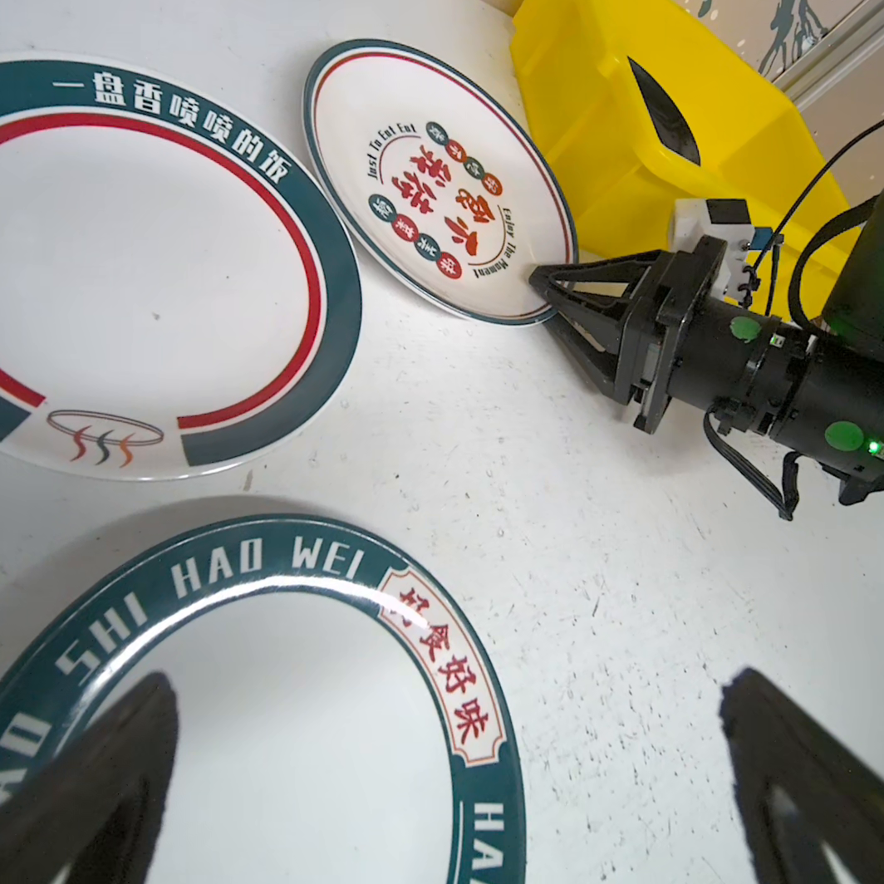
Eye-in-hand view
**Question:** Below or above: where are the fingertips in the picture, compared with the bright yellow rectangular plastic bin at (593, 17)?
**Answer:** In the picture, the fingertips are below the bright yellow rectangular plastic bin at (593, 17).

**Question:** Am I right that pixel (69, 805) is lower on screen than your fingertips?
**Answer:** Yes.

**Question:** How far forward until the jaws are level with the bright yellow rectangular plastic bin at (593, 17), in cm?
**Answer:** Around 40.0 centimeters to go.

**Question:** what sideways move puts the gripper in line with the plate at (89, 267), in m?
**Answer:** Roughly 0.139 meters left for the plate at (89, 267).

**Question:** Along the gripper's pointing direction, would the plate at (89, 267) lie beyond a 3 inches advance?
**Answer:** yes

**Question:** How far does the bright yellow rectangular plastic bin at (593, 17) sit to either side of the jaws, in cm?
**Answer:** Maybe 10.9 centimeters right.

